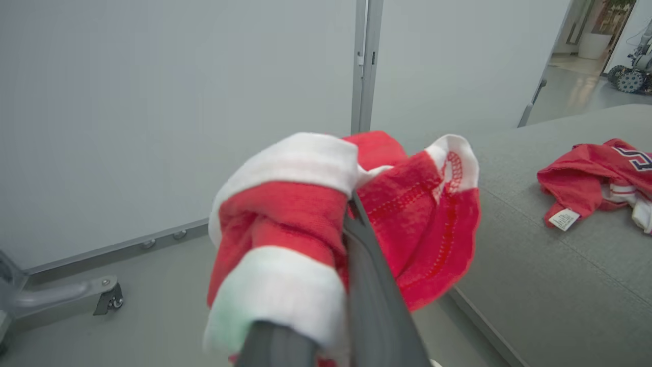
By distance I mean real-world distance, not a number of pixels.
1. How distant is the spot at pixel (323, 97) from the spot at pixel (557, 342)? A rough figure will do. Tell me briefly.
It's about 69cm.
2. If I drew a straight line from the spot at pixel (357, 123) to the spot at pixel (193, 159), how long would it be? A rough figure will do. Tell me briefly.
About 49cm apart.
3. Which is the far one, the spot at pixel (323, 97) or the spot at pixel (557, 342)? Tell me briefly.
My answer is the spot at pixel (323, 97).
